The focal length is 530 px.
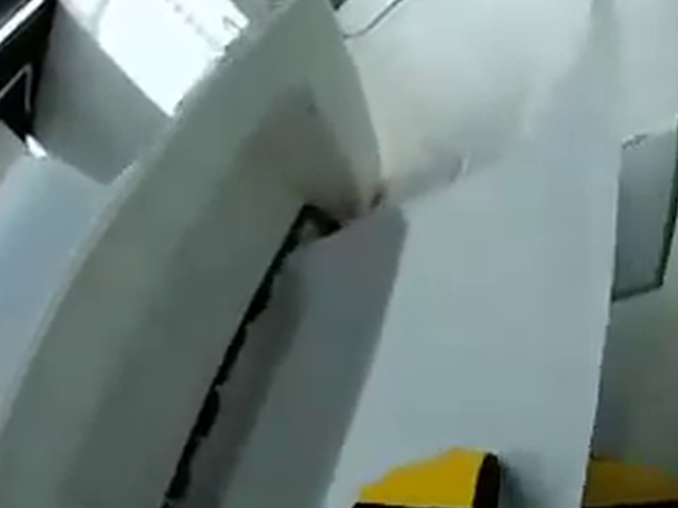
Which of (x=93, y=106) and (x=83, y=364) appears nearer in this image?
(x=83, y=364)

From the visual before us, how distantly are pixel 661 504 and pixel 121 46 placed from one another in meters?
4.849

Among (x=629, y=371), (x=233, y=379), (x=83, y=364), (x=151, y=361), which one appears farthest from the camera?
(x=233, y=379)

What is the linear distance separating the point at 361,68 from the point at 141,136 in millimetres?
4890

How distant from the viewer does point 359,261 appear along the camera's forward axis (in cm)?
29.3

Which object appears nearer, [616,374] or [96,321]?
[616,374]

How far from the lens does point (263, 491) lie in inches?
9.48

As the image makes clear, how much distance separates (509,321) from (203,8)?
378.6 cm

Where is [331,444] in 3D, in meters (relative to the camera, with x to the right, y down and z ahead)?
(-0.007, 0.081, 0.218)

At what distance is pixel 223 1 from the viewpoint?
10.640 feet

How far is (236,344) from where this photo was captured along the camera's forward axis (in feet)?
1.140

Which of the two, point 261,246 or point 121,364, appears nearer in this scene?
point 121,364

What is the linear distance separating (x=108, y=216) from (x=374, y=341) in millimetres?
128

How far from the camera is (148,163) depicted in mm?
225

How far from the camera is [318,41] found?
0.296 m

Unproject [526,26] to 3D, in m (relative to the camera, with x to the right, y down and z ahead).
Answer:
(0.151, -0.194, 0.397)

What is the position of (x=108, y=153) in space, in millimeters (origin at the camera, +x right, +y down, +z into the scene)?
(-2789, -1060, 5738)

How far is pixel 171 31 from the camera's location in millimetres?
3699

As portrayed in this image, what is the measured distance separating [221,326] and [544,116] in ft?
0.772

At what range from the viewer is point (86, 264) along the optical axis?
0.200 meters

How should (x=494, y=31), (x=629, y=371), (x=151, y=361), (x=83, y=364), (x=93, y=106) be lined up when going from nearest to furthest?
(x=629, y=371), (x=83, y=364), (x=151, y=361), (x=494, y=31), (x=93, y=106)

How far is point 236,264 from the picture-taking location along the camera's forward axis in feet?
1.080

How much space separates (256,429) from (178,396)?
5.3 cm
